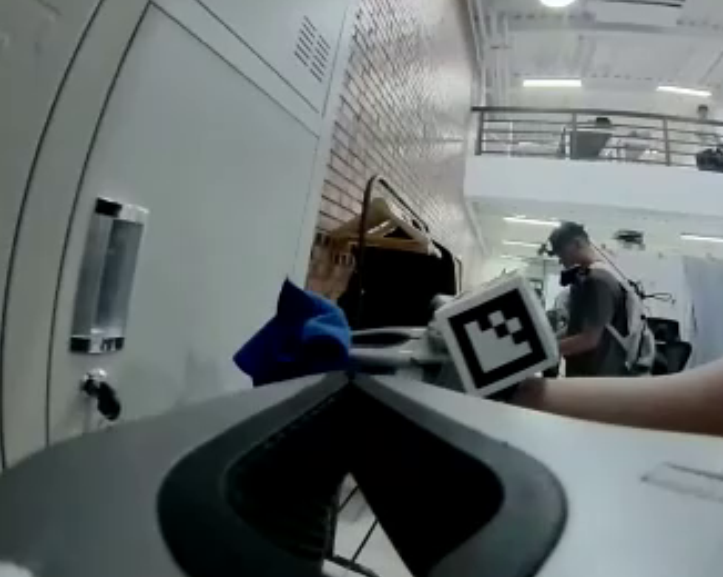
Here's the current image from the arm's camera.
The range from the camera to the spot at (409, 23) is 1.75 m.
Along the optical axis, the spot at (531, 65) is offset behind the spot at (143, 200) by 4.11 m.
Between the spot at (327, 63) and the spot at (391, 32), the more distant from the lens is the spot at (391, 32).
